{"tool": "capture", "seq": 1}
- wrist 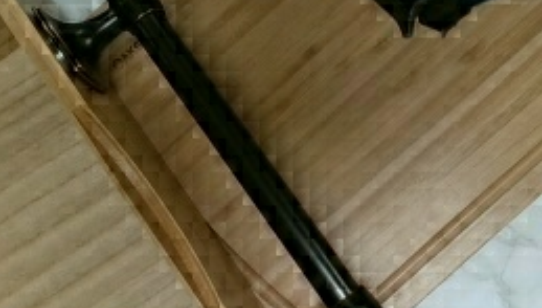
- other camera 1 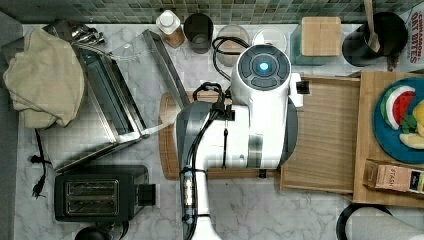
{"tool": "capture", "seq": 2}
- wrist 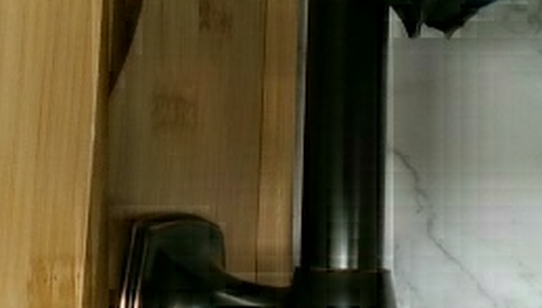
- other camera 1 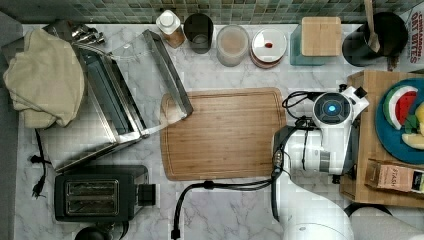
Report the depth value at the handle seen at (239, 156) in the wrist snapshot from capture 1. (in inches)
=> 14.4 inches
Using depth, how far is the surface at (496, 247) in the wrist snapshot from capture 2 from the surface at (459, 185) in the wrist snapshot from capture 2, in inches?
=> 0.9 inches
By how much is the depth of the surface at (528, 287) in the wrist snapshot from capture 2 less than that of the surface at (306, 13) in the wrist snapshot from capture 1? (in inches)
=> 9.6 inches
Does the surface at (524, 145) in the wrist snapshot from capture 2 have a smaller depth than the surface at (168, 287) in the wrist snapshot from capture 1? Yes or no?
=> yes
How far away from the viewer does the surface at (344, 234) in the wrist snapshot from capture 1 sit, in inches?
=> 16.5 inches
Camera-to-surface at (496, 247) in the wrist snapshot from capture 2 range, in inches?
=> 7.8 inches
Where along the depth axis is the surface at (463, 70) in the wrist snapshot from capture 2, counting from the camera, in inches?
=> 8.2 inches
